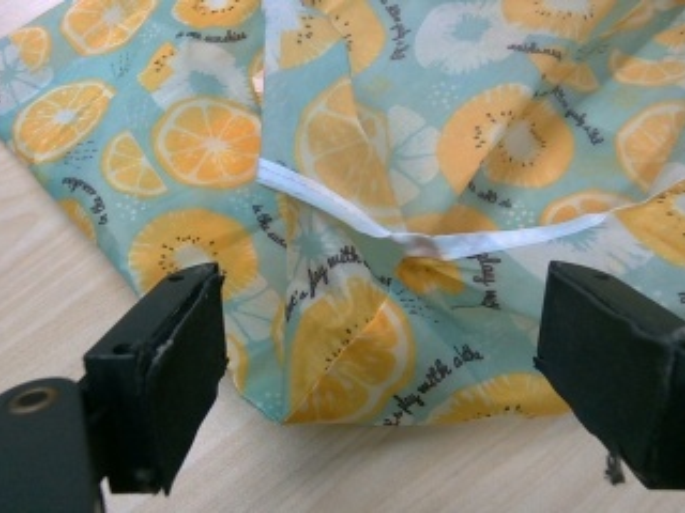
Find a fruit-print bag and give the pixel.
(450, 161)
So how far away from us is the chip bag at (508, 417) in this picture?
I don't see any chip bag in this image.
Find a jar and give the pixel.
I can't see the jar here.
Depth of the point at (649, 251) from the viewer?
130mm
